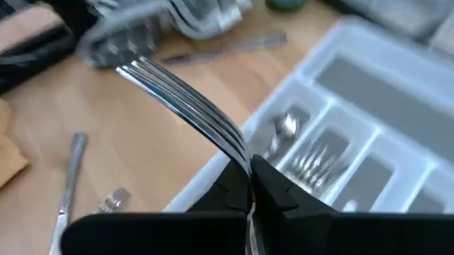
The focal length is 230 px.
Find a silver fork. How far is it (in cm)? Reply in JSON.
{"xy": [117, 197], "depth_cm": 30.4}
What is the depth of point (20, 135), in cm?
36.1
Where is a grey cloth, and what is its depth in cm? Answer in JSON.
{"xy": [136, 21], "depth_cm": 35.3}
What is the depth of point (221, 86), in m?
0.37
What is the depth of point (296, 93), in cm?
31.9
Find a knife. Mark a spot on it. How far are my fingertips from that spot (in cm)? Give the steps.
Where the fingertips would meet: at (249, 167), depth ≈ 10.9 cm
Knife: at (274, 40), depth ≈ 39.8 cm
Ahead = object depth - fingertip depth = 39.8 - 10.9 = 28.9 cm
Right of the fingertips ≈ 7.3 cm
Down from the fingertips ≈ -17.0 cm
Total distance = √(ahead² + right² + down²) = √(28.9² + 7.3² + (-17.0)²) = 34.3 cm
